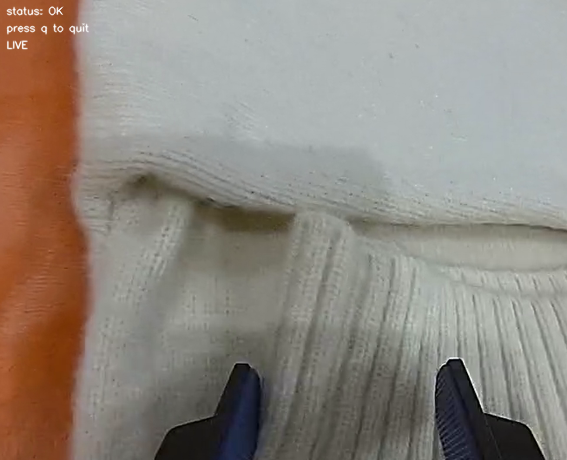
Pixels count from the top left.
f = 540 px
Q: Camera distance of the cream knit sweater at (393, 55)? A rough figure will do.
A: 16 cm.
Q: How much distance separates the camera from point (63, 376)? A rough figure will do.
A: 11 cm.
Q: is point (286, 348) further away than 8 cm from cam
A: Yep.
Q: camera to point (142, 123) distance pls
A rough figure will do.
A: 12 cm.
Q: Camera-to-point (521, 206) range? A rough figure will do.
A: 15 cm.
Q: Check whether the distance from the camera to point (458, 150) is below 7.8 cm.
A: Nope.
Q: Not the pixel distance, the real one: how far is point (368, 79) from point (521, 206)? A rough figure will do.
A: 6 cm.
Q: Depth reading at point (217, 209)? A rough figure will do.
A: 13 cm.
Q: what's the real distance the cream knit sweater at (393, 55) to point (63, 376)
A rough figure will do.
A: 13 cm.
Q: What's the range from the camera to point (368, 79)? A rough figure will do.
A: 15 cm.
